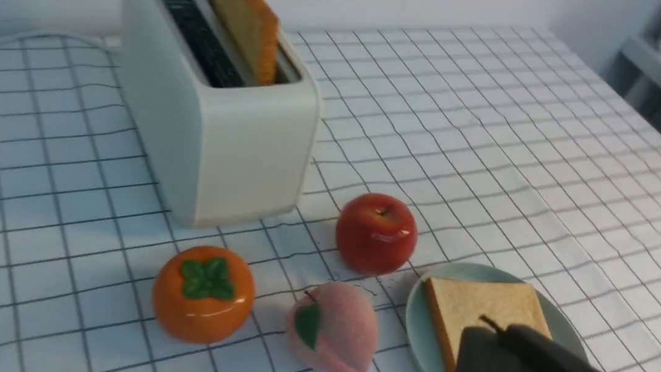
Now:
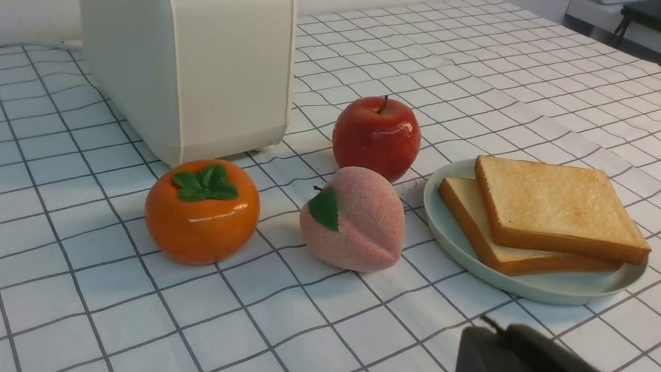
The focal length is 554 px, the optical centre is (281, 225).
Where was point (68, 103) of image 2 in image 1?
[101, 125]
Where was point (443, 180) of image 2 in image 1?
[428, 280]
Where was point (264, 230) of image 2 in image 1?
[256, 309]
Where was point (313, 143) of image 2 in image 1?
[321, 209]
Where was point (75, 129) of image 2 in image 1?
[104, 159]
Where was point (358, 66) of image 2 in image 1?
[385, 114]
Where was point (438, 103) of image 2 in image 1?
[451, 176]
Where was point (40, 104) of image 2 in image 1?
[75, 122]
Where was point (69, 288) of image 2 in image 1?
[78, 347]
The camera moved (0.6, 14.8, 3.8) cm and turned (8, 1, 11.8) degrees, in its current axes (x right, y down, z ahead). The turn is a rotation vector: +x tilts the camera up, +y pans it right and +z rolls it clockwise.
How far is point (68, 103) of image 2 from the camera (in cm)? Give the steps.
Match in image 1: (101, 125)
Lens distortion: small
Without the rotation = (101, 125) rotated by (-8, -1, -11.8) degrees = (84, 242)
Shift in y = 242 - 103 = 139 px
Pixels from centre = 242 - 225 = 17 px
Depth = (focal length * move down - pixels from centre * move ahead) / shift = (554 * 14.8 - 17 * 3.8) / 139 = (8199.2 - 64.6) / 139 = 8134.6 / 139 = 58.5 cm
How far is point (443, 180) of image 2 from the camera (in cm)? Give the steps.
Match in image 1: (428, 280)
Lens distortion: small
Without the rotation = (428, 280) rotated by (-8, -1, -11.8) degrees = (437, 328)
Shift in y = 328 - 180 = 148 px
Pixels from centre = 328 - 225 = 103 px
Depth = (focal length * move down - pixels from centre * move ahead) / shift = (554 * 14.8 - 103 * 3.8) / 148 = (8199.2 - 391.4) / 148 = 7807.8 / 148 = 52.8 cm
